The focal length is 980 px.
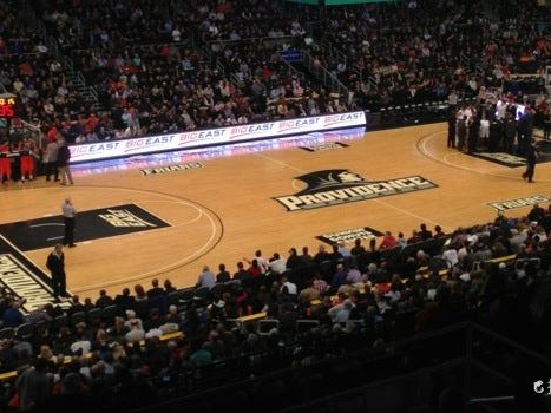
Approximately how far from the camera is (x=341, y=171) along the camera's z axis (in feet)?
98.7

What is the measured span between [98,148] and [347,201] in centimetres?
917

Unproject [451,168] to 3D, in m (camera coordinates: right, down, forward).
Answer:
(5.52, -1.20, 30.60)

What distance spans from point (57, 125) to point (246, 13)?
14392 millimetres

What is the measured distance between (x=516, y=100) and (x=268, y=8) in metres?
13.4

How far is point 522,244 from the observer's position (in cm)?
1920

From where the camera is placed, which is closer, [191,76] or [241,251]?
[241,251]

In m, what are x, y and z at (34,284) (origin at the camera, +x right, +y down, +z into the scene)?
(-5.09, 1.66, 20.67)

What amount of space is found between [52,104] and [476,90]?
59.1ft

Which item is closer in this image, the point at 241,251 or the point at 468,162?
the point at 241,251

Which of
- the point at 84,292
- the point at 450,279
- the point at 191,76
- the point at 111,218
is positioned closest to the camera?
the point at 450,279

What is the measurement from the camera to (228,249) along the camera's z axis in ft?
74.9

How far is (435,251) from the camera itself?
807 inches

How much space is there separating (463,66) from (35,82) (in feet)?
64.8

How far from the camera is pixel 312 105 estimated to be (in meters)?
37.0

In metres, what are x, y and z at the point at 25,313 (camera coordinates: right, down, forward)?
(-4.87, 2.08, 19.06)

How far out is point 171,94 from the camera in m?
35.7

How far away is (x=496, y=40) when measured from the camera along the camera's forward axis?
1824 inches

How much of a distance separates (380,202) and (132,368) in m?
14.6

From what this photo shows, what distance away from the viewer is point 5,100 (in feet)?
101

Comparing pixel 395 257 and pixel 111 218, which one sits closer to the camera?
pixel 395 257

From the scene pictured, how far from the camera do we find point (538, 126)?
1441 inches

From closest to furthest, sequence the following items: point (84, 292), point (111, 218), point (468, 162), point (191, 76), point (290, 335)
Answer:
point (290, 335)
point (84, 292)
point (111, 218)
point (468, 162)
point (191, 76)
